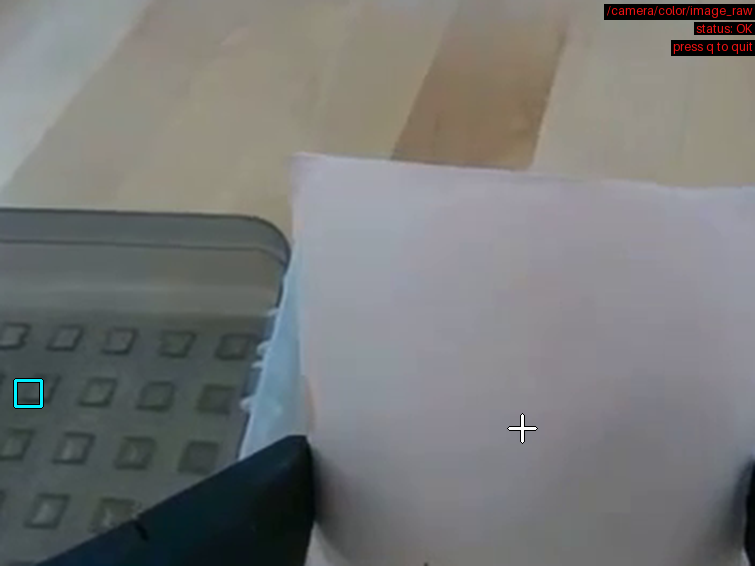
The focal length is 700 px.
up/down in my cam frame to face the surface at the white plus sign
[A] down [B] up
[B] up
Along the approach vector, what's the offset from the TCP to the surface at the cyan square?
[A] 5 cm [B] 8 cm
[B] 8 cm
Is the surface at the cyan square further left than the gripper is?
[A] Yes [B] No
[A] Yes
